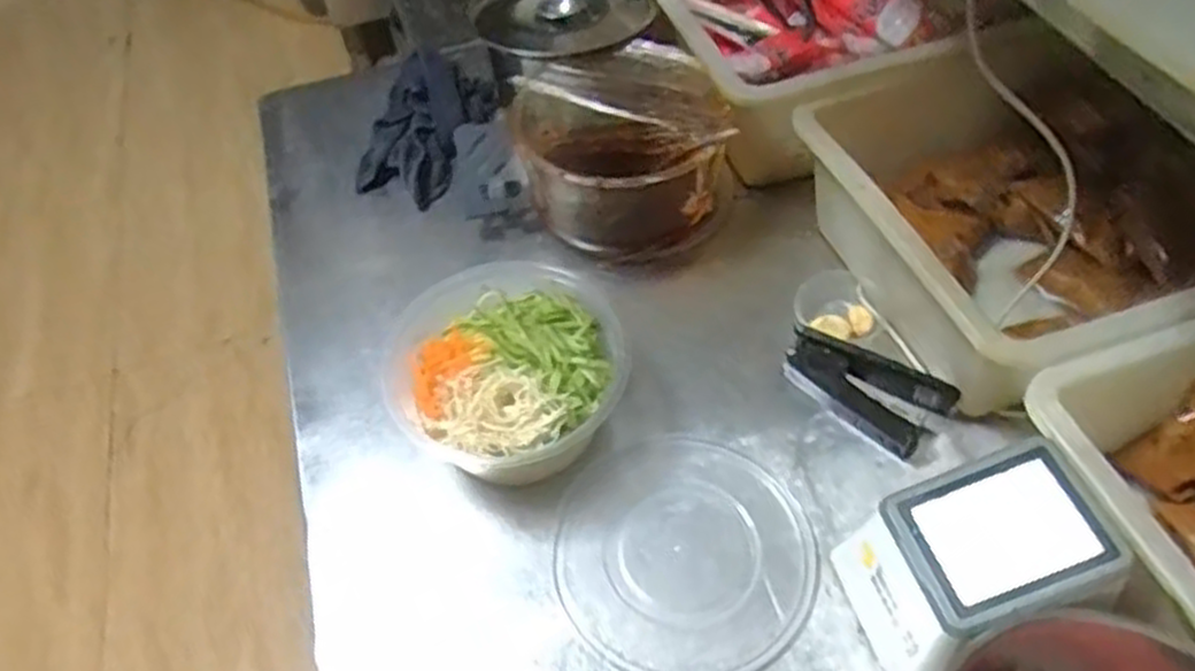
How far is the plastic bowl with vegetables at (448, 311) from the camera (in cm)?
61.0
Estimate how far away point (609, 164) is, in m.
0.673
